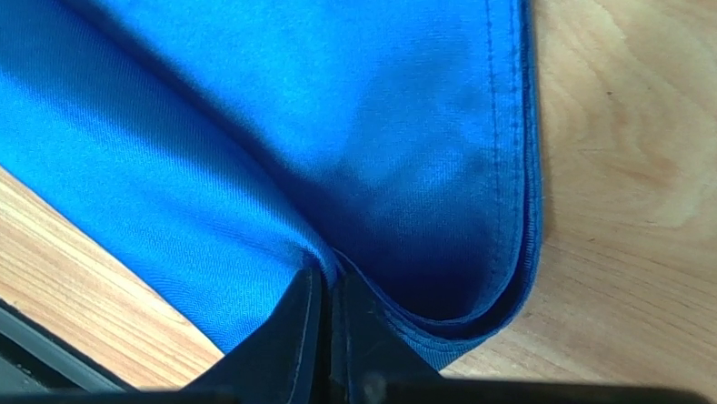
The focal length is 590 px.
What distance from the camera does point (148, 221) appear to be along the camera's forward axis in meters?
0.16

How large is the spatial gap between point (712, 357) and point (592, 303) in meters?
0.03

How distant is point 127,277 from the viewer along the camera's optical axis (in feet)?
0.67

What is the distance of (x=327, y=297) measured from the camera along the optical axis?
12.1 centimetres

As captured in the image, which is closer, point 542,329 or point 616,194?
point 616,194

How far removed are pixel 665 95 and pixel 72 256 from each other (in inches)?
7.68

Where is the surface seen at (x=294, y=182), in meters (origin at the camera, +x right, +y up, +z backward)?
(-0.017, 0.005, -0.151)

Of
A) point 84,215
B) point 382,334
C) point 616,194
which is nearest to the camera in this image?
point 382,334

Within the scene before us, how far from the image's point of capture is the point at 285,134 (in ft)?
0.48

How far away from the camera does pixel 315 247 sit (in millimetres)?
143

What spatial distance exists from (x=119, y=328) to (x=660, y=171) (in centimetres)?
18.9

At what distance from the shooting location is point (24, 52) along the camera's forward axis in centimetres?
15.1

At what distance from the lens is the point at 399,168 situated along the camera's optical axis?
0.457ft

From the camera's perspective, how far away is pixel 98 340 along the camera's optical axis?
22.9cm

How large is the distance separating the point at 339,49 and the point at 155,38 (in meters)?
0.05

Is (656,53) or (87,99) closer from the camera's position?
(656,53)

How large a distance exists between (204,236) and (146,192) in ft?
0.06

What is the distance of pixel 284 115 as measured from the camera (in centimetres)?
14.6

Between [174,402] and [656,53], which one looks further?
[656,53]

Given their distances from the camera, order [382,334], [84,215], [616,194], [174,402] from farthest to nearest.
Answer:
[84,215] > [616,194] > [382,334] > [174,402]

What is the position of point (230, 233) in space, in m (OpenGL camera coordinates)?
(-0.034, -0.008, -0.155)

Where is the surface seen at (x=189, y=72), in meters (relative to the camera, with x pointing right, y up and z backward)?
(-0.044, 0.034, -0.151)

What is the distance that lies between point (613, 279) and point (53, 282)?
0.658ft
